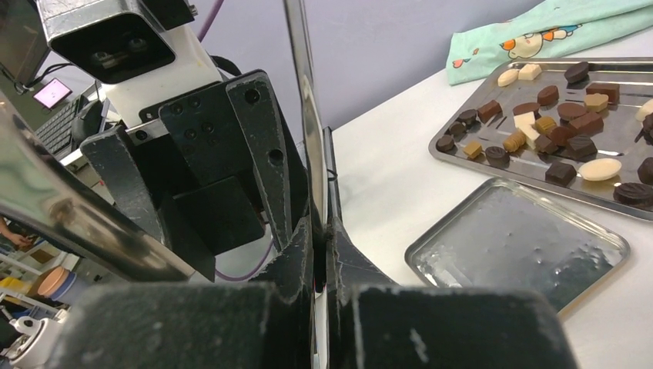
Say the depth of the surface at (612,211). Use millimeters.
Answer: 368 mm
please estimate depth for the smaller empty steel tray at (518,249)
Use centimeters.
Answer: 40.0 cm
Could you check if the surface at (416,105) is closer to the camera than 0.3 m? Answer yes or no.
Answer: No
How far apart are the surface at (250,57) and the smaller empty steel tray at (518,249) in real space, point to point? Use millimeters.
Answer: 638 mm
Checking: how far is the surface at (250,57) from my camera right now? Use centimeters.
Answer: 73.9 cm
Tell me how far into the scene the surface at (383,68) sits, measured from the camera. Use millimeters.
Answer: 779 mm
